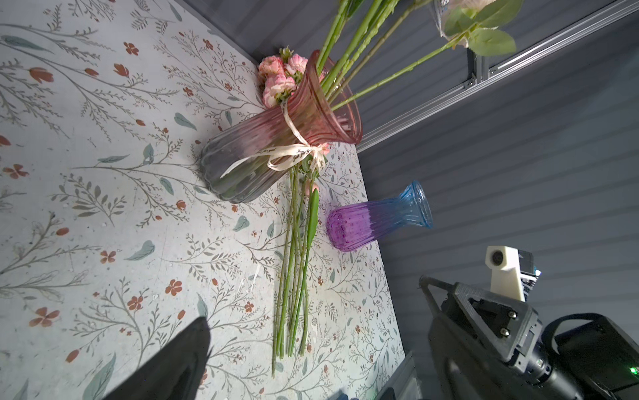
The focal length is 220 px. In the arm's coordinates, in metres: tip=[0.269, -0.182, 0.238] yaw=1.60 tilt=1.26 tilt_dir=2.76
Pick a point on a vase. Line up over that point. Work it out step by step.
Vase: at (360, 222)
Going straight down, the gripper lands at: (127, 351)
Error right in the picture ≈ 0.326 m
Error up in the picture ≈ 0.236 m
Picture right, in the arm's axes = (cos(yaw), sin(yaw)) = (cos(1.60), sin(1.60)) = (-0.029, 1.000)
Picture up, in the arm's axes = (-sin(yaw), cos(yaw)) = (-1.000, -0.029)
Move = error right · picture right + error up · picture up = 0.326 · (-0.029, 1.000) + 0.236 · (-1.000, -0.029) = (-0.245, 0.319) m
Target = tip + move = (0.269, -0.182) + (-0.245, 0.319) = (0.024, 0.137) m
Distance to move = √((-0.245)² + 0.319²) = 0.402 m
Lined up to begin with (within 0.02 m)? 0.402 ≥ 0.02, so no
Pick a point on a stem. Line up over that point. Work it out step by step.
Stem: at (449, 45)
Going straight down, the gripper lands at: (127, 351)
Error right in the picture ≈ 0.127 m
Error up in the picture ≈ 0.306 m
Picture right, in the arm's axes = (cos(yaw), sin(yaw)) = (cos(1.60), sin(1.60)) = (-0.029, 1.000)
Picture up, in the arm's axes = (-sin(yaw), cos(yaw)) = (-1.000, -0.029)
Move = error right · picture right + error up · picture up = 0.127 · (-0.029, 1.000) + 0.306 · (-1.000, -0.029) = (-0.310, 0.118) m
Target = tip + move = (0.269, -0.182) + (-0.310, 0.118) = (-0.041, -0.064) m
Distance to move = √((-0.310)² + 0.118²) = 0.332 m
Lined up to begin with (within 0.02 m)? 0.332 ≥ 0.02, so no
